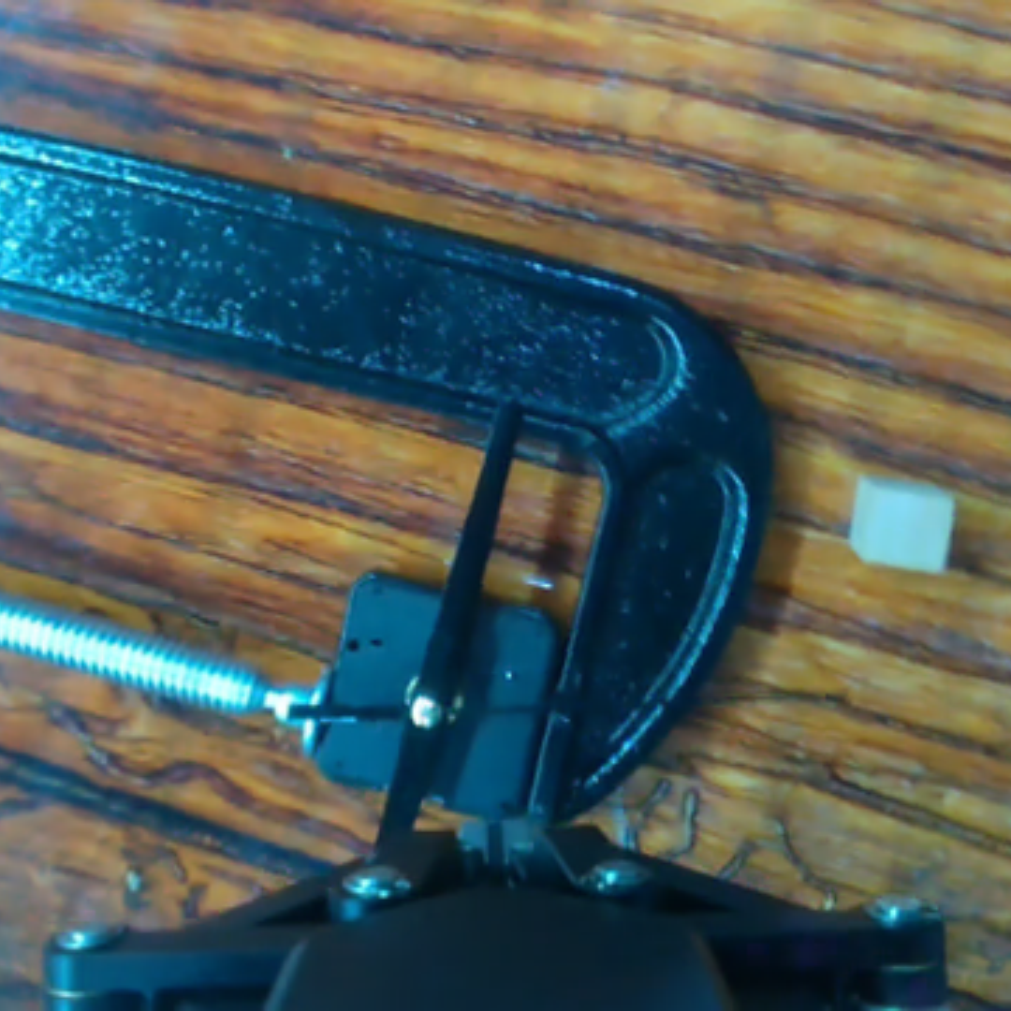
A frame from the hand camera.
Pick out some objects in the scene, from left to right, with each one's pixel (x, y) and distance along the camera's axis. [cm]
- black square plastic part: [487, 762], 31.5 cm
- white cube: [894, 523], 30.4 cm

